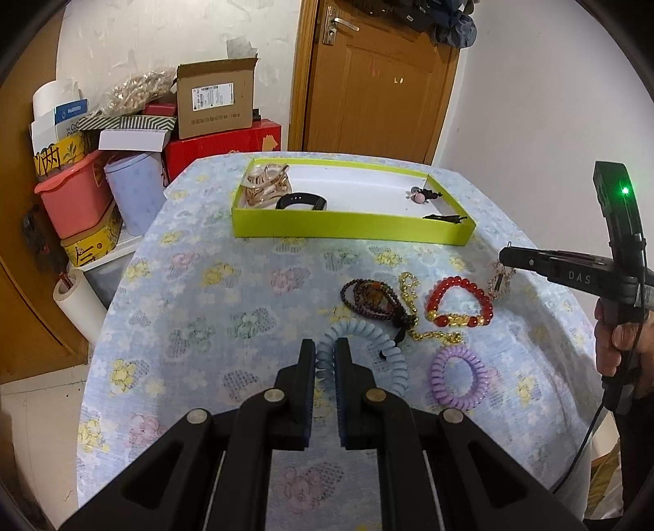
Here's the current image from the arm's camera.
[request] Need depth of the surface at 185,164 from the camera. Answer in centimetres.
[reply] 65.0
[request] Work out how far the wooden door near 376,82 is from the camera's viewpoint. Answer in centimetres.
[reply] 83.2
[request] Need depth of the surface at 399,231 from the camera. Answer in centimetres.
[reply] 25.7
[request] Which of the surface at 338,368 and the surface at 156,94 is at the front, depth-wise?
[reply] surface at 338,368
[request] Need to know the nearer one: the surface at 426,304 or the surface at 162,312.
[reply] surface at 162,312
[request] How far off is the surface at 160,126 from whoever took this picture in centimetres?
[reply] 49.6
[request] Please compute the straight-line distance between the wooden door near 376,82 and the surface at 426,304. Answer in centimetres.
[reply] 109.9
